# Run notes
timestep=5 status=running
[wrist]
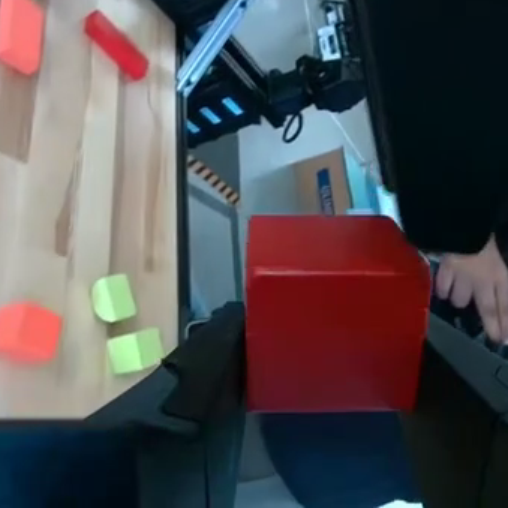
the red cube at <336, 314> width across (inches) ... 1.2
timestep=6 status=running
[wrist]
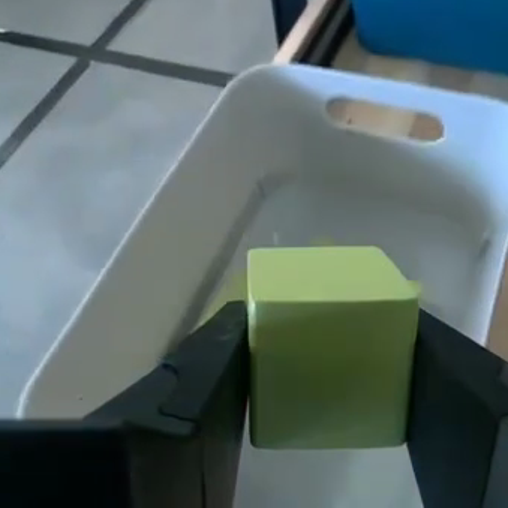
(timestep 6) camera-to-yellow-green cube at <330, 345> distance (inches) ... 3.4
